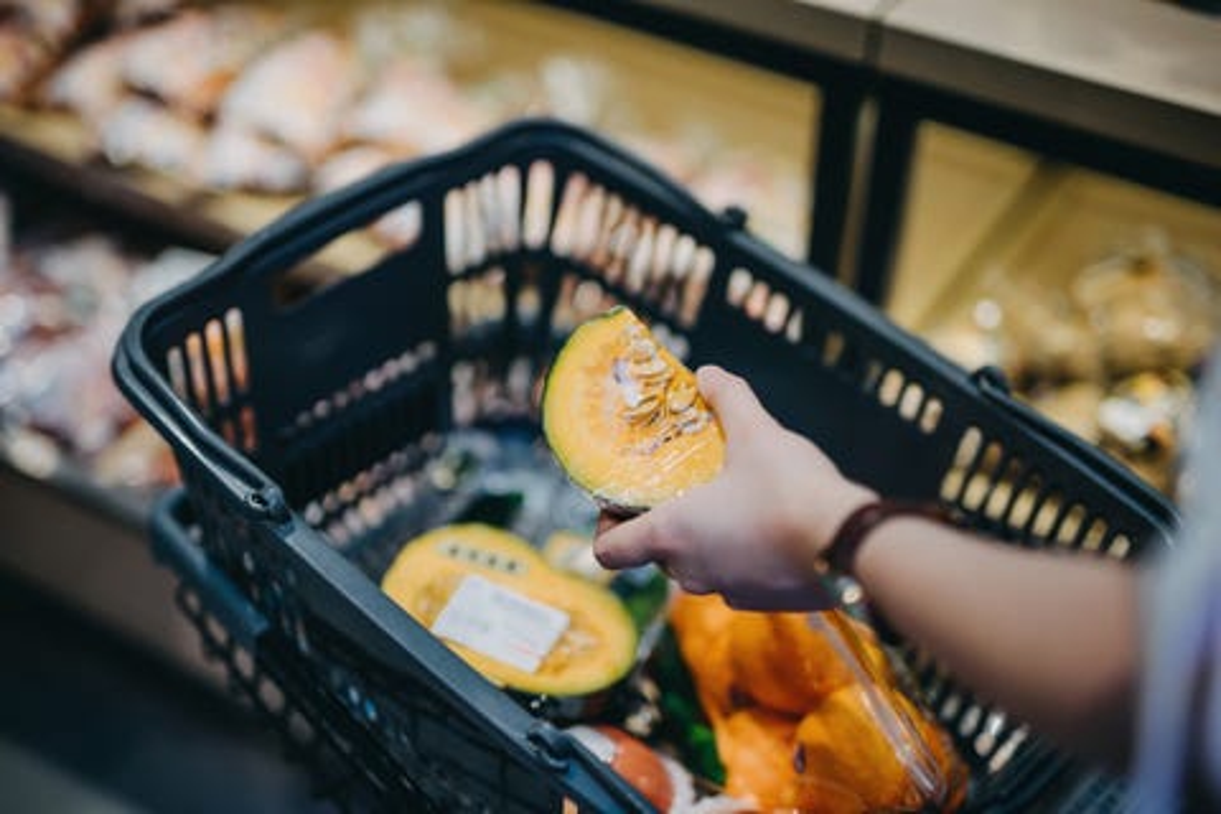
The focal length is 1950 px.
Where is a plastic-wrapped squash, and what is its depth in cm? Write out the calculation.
Pixel: (512, 611)
Endpoints: (398, 555), (629, 667)
Size in the image = √((629 − 398)² + (667 − 555)²) = 257 px
Physical size ≈ 14.5 cm
Distance = focal length × physical size ÷ size in the image = 1950 × 14.5 ÷ 257 = 110.0 cm
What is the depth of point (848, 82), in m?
1.23
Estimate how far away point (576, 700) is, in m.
1.07
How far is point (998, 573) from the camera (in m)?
0.78
